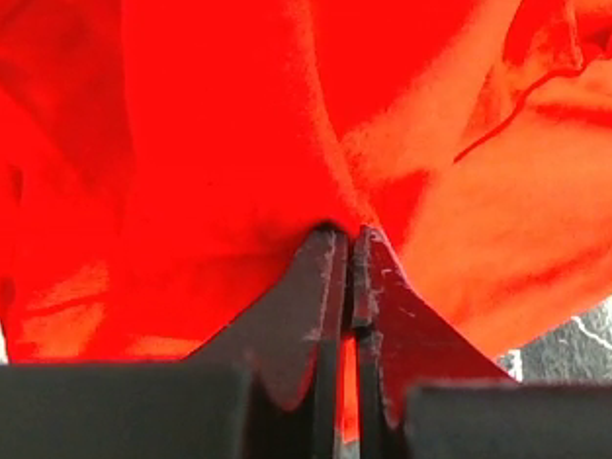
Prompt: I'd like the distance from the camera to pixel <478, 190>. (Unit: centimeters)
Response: Its depth is about 26.2cm.

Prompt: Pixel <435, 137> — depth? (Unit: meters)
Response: It's roughly 0.204m from the lens.

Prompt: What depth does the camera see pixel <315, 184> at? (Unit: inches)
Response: I'd estimate 5.9in.

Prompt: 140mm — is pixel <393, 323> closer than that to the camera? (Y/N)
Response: Y.

